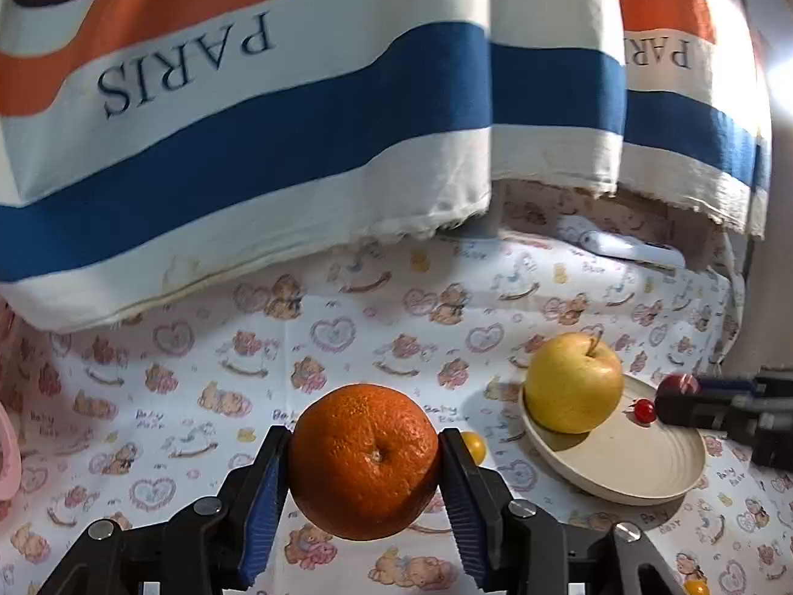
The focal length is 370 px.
Operator: Where would you grab the bear-print cloth at (192,370), its left or right side, to pull it out toward the nearest side edge of the image?
Robot: Left
Operator: Would the bear-print cloth at (192,370) be cut away before the middle if you cropped the photo bit by bit from its right side?
Robot: No
